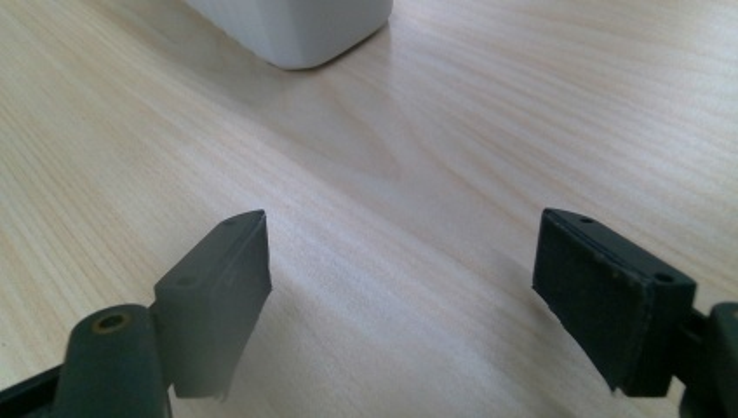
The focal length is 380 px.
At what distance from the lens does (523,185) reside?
0.13 metres

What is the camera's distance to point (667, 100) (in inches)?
5.82

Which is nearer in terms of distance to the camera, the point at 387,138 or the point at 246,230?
the point at 246,230

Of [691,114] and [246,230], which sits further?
[691,114]

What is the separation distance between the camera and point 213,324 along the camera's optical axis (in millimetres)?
65

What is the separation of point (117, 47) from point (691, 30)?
0.27 meters

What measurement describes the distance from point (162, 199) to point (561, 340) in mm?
136

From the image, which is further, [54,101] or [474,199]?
[54,101]

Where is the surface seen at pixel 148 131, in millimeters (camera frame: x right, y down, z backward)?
(-87, -31, -150)

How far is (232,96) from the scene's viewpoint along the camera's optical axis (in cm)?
15.8

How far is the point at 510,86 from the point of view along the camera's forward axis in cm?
15.5

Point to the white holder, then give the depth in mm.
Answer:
(296, 26), 142 mm

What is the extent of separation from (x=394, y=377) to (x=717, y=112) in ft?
0.52

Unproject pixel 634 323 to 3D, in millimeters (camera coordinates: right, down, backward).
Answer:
(46, 20, -65)

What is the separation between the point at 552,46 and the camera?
16.7 centimetres

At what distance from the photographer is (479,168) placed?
5.31 inches

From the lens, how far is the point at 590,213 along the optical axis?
12.4 cm

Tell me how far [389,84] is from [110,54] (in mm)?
132
